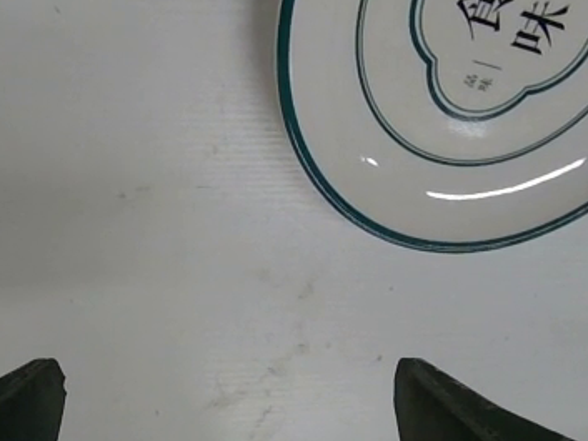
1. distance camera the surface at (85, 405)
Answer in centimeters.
Around 30.6cm.
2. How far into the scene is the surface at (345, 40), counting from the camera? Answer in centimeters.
Around 23.9cm.
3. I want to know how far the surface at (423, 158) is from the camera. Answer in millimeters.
Around 273mm.
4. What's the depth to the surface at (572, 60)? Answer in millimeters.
Around 267mm.
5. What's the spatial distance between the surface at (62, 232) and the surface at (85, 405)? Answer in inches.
Around 3.9in.
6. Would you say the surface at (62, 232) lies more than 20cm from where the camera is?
Yes.
